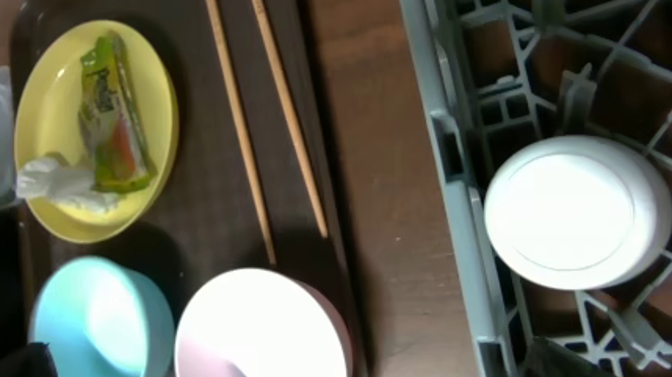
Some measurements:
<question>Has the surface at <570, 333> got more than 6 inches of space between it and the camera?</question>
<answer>Yes</answer>
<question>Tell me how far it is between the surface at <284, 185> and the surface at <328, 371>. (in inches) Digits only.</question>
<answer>5.0</answer>
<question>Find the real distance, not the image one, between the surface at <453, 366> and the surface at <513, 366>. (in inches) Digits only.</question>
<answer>3.6</answer>
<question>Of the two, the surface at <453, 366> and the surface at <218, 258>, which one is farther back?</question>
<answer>surface at <218, 258></answer>
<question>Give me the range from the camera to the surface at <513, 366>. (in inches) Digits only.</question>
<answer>8.6</answer>
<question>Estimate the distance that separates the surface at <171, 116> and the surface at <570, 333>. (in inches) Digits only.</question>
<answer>11.6</answer>
